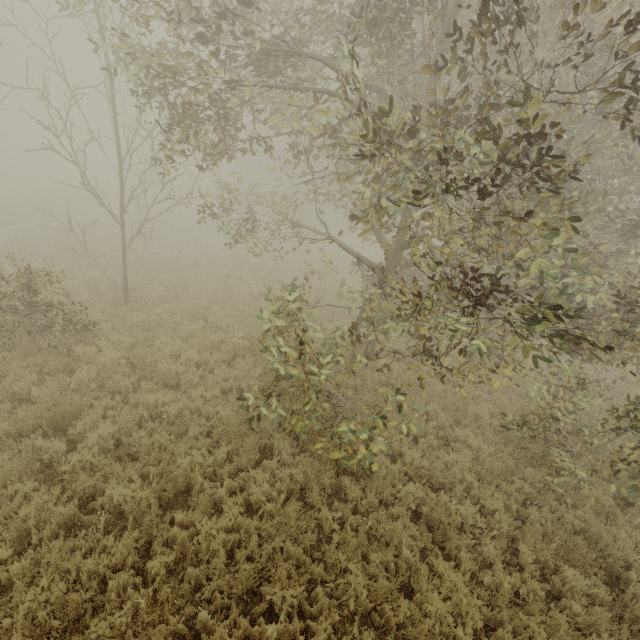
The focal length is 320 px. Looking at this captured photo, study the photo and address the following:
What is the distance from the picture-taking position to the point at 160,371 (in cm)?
792

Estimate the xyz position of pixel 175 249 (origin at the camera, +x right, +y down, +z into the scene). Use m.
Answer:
(-8.33, -4.07, 18.45)

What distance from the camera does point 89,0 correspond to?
5.30m

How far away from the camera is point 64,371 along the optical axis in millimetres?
7766

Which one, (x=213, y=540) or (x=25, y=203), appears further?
(x=25, y=203)

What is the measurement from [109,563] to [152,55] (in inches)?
322

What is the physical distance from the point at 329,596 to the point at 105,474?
4110mm

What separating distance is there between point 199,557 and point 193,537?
0.40 meters

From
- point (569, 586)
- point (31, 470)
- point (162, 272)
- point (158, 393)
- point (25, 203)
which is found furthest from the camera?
point (25, 203)

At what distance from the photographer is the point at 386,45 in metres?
5.82

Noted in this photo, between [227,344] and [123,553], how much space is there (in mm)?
5477

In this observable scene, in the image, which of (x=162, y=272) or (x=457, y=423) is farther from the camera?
(x=162, y=272)

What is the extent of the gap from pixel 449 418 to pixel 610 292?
4.67m

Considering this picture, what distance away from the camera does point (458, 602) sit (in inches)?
177

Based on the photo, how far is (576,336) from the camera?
425cm

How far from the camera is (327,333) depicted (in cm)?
1138

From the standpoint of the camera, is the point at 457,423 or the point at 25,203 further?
the point at 25,203

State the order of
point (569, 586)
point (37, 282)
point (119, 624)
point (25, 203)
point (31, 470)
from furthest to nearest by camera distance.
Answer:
point (25, 203) > point (37, 282) > point (31, 470) > point (569, 586) > point (119, 624)

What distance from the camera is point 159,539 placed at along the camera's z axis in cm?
465

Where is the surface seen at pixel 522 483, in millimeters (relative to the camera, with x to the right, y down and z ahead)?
(4197, 3389, 6633)

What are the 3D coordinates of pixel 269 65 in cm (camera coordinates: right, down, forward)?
(-102, -512, 643)

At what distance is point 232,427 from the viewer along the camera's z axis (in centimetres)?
657
